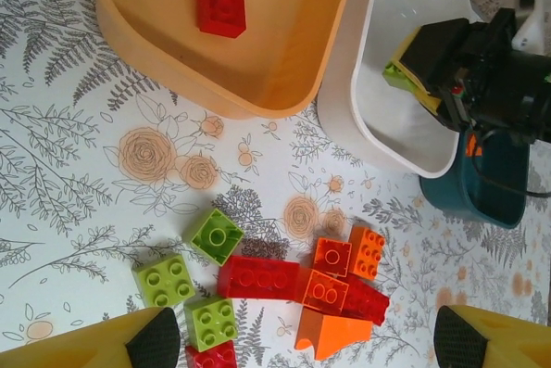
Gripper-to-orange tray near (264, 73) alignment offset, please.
left by 3.4 centimetres and up by 2.5 centimetres
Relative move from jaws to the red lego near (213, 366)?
left by 6.4 centimetres, down by 15.6 centimetres and forward by 10.8 centimetres
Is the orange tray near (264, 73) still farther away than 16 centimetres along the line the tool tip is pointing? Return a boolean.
true
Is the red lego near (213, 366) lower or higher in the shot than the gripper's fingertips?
lower
